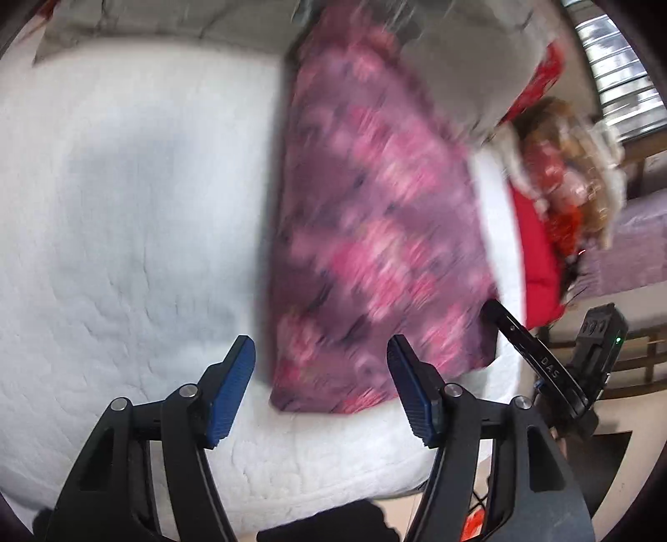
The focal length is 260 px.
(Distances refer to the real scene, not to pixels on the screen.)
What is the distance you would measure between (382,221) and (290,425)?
14.7 cm

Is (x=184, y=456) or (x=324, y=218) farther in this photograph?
(x=324, y=218)

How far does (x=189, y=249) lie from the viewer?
0.135m

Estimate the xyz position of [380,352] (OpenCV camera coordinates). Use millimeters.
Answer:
(35, 50, 152)

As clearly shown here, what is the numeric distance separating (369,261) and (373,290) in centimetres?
1.7

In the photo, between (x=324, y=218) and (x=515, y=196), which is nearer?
(x=324, y=218)

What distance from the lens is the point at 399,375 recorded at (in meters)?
0.097

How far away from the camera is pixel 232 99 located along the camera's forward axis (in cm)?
16.1

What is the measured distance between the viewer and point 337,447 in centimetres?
16.1

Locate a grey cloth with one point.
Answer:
[467,71]

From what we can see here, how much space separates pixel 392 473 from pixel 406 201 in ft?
0.782

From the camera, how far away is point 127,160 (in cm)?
11.9

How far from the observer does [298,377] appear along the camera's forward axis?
134 millimetres

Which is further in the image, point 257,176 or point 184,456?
point 257,176

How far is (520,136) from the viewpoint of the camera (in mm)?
548

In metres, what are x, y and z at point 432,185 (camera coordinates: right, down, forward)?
(0.088, -0.070, 0.187)

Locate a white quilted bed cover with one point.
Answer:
[125, 208]

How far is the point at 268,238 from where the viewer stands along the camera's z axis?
16.1cm

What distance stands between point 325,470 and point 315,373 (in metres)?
0.095
